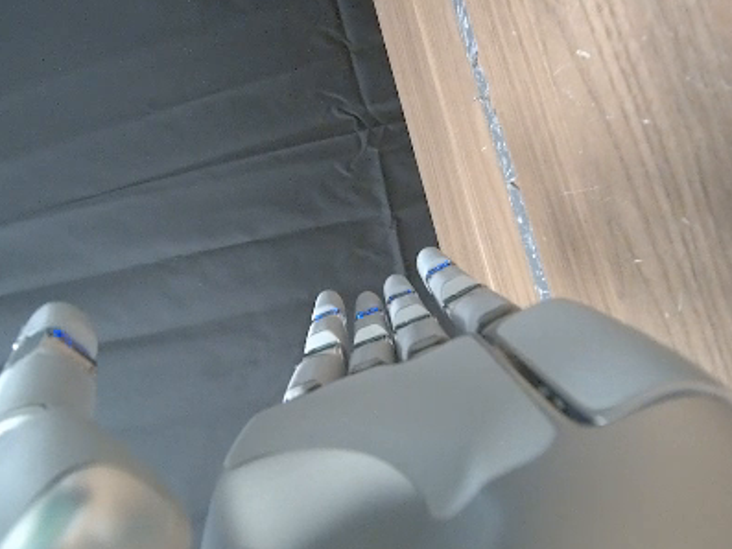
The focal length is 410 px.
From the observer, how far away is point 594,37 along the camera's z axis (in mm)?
165

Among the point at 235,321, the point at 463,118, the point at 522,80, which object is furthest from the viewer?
the point at 235,321

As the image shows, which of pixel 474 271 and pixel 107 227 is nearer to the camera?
pixel 474 271

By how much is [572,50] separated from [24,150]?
663 millimetres

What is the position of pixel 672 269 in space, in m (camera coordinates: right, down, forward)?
(0.113, -0.002, 0.157)

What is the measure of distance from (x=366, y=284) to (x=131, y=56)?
434mm

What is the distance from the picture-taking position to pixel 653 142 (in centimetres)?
15.0

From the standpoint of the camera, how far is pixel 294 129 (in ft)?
1.808

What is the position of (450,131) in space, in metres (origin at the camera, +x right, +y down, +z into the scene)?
(0.076, -0.119, 0.375)

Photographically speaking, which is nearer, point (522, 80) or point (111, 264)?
point (522, 80)

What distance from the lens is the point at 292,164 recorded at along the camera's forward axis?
0.547 metres

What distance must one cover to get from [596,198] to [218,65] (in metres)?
0.531

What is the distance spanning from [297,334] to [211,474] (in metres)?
0.188

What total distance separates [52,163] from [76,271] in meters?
0.142

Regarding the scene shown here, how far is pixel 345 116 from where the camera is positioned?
554 millimetres

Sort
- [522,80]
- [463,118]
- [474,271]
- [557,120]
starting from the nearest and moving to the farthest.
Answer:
[557,120]
[522,80]
[463,118]
[474,271]

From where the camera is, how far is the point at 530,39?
0.687 ft

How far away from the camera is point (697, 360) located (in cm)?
15.6

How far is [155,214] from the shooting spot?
0.537 m

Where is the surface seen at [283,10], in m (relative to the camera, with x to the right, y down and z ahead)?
(-0.117, -0.339, 0.565)

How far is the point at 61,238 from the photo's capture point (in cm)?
53.3

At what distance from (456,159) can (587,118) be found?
0.648ft

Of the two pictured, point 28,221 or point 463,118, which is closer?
point 463,118
